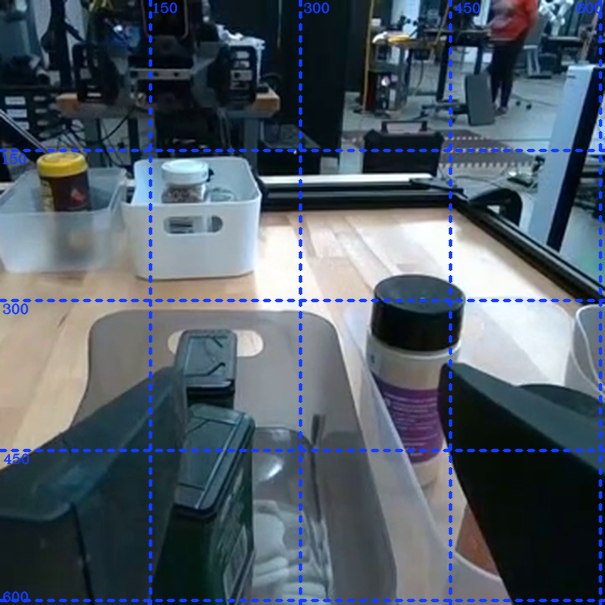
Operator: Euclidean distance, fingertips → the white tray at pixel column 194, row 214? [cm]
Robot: 42.8
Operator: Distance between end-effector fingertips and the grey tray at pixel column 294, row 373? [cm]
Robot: 22.6
